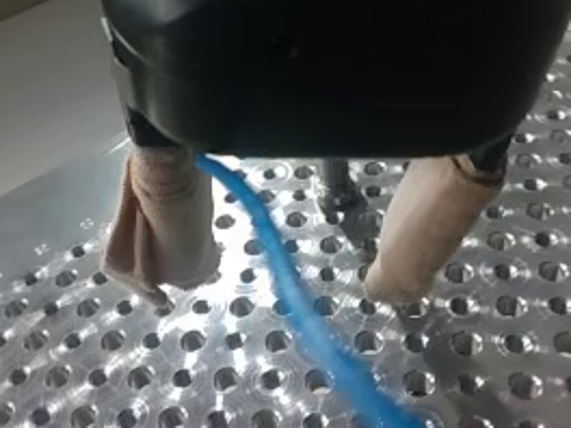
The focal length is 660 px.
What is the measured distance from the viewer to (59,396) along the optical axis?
205 millimetres

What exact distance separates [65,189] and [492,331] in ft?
0.61

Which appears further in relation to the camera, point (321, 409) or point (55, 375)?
point (55, 375)

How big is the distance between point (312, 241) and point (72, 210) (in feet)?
0.35

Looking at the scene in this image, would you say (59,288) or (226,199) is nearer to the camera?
(59,288)

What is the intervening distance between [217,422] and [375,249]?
3.29 inches

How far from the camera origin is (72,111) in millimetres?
1763

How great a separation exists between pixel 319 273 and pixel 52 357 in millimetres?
94

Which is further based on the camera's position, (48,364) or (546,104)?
(546,104)

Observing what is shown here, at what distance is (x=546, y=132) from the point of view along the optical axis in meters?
0.26

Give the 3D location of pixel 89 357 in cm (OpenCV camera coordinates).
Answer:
(-6.4, 4.7, 21.4)

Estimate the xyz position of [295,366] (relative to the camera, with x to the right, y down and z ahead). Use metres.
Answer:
(0.003, 0.046, 0.199)

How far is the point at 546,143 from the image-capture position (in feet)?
0.85

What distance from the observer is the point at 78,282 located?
0.793 feet

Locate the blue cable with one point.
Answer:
[308,321]

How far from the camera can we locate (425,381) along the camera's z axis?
0.622 ft

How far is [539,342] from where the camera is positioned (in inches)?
7.60

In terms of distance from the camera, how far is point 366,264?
0.741 ft
